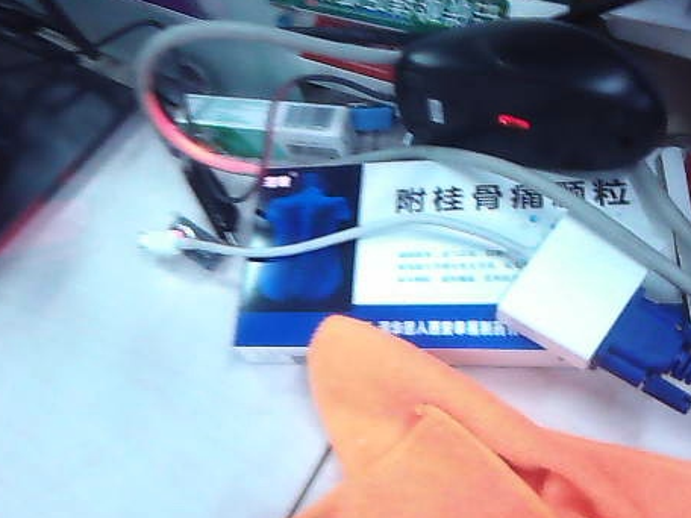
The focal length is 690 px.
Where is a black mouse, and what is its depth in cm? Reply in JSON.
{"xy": [538, 93], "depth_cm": 27.4}
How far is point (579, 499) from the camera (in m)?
0.242
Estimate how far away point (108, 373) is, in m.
0.340
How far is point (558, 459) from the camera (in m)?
0.247
